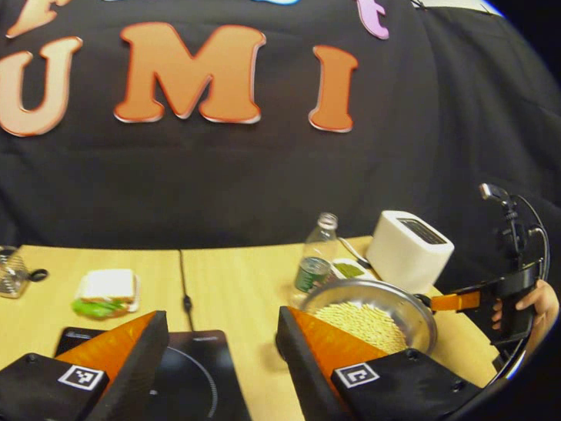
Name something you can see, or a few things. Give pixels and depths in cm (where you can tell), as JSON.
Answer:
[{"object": "cooktop", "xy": [193, 393]}, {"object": "sandwich", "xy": [105, 292], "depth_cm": 33.9}, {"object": "small wire basket", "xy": [7, 272]}, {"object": "pot", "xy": [370, 312], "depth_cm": 38.1}]

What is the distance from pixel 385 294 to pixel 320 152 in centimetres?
44.9

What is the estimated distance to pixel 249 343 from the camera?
0.36 meters

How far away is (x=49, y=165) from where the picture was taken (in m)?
0.42

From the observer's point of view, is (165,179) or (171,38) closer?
(171,38)

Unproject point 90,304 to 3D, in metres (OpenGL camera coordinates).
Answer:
(-0.320, -0.200, -0.310)

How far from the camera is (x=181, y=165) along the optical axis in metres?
0.56

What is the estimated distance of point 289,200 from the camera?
71.5cm

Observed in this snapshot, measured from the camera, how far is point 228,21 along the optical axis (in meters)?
0.41

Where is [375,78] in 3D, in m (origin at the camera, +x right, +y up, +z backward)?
(0.319, 0.433, -0.607)

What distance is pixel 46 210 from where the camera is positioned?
46.9 centimetres

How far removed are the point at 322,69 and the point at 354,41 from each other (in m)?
0.17

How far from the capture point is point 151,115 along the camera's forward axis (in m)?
0.47

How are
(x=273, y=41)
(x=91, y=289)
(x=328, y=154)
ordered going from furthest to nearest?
(x=328, y=154) > (x=273, y=41) > (x=91, y=289)

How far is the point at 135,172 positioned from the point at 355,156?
622 mm

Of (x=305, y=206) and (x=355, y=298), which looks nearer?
(x=355, y=298)

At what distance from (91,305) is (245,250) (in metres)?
0.42

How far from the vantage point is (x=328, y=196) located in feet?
2.47
